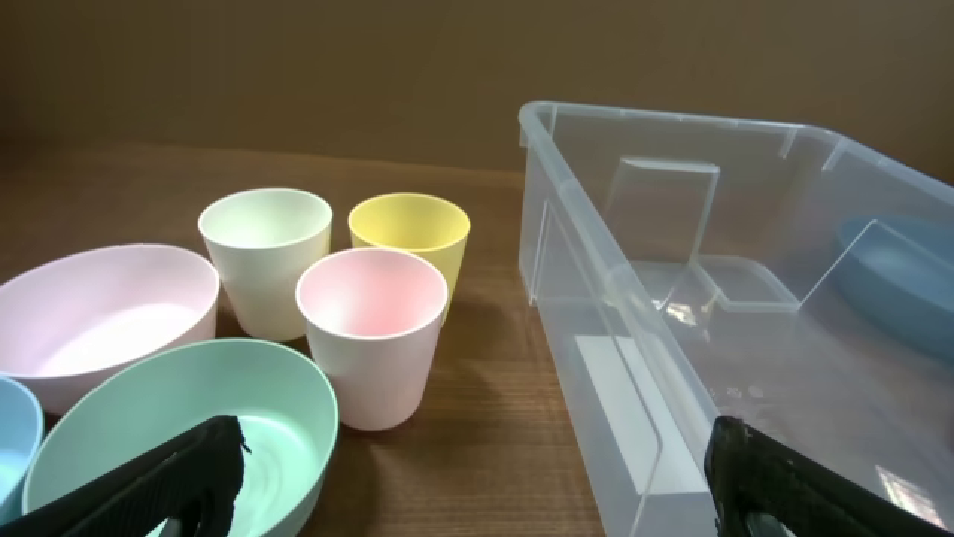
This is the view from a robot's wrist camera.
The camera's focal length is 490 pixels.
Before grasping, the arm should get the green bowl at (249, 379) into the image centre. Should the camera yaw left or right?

left

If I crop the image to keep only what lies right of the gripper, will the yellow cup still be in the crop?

no

